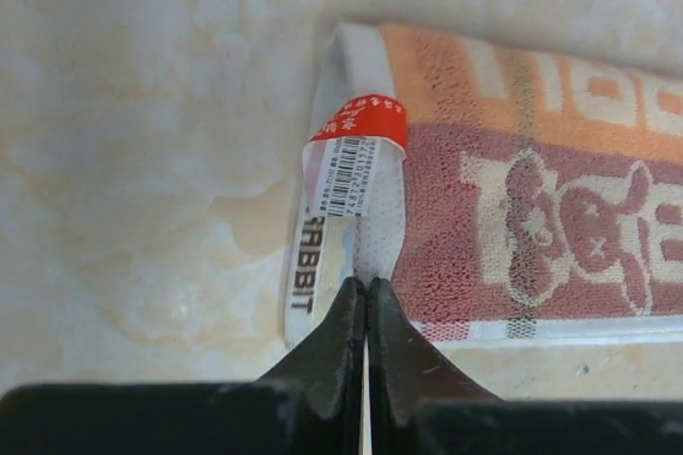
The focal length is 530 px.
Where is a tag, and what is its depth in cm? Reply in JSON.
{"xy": [364, 131], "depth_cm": 14.6}
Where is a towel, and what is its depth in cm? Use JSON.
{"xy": [617, 205], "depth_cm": 20.5}
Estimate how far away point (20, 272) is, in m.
0.184
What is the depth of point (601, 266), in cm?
19.4
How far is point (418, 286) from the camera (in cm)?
16.0
